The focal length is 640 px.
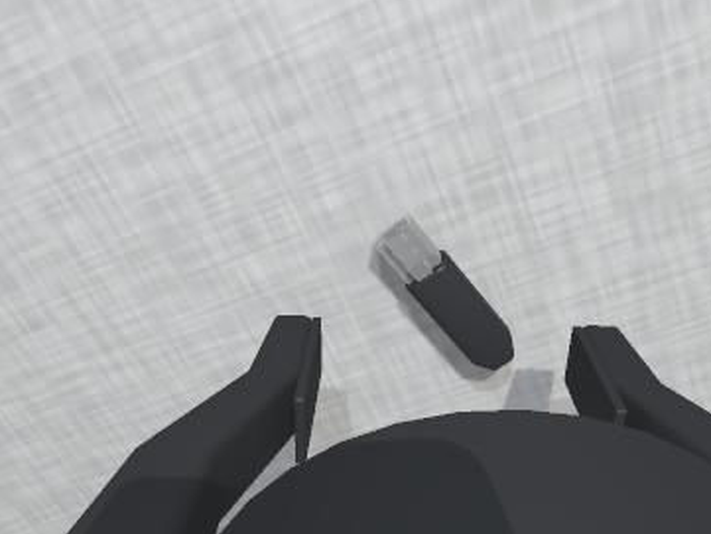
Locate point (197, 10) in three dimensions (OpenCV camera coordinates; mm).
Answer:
(-38, -62, 155)

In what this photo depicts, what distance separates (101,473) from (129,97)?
13.1 cm

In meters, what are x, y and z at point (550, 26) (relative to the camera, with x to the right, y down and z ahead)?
(0.048, -0.059, 0.154)

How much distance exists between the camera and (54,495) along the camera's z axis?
0.230 metres

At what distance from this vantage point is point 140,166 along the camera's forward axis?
0.571 feet

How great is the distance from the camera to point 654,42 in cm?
15.5

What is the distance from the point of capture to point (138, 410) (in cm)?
21.2

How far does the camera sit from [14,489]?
229 mm

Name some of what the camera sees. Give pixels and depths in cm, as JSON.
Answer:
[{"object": "plug", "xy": [446, 294], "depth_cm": 17.5}]

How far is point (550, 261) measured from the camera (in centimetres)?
18.3

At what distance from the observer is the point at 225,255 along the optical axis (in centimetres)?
18.5

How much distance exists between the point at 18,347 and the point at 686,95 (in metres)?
0.204

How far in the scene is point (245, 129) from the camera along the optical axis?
0.168 metres
